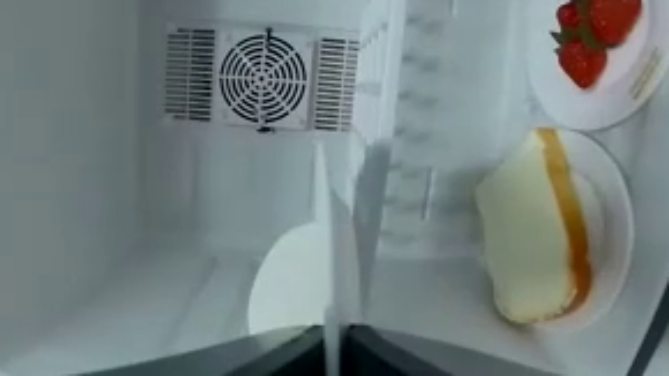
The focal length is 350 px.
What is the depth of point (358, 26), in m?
0.32
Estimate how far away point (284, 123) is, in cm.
32.3
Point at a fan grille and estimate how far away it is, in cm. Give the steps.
Location: (261, 74)
Opposite edges: (225, 61), (303, 100)
Size in pixels = sqrt((303 - 225)^2 + (100 - 61)^2) = 87 px
Actual size: about 8.2 cm
Distance from the camera = focal length * actual size / size in pixels = 350 * 8.2 / 87 = 33.0 cm
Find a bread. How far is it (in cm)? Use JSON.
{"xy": [534, 201], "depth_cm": 23.9}
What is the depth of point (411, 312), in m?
0.28
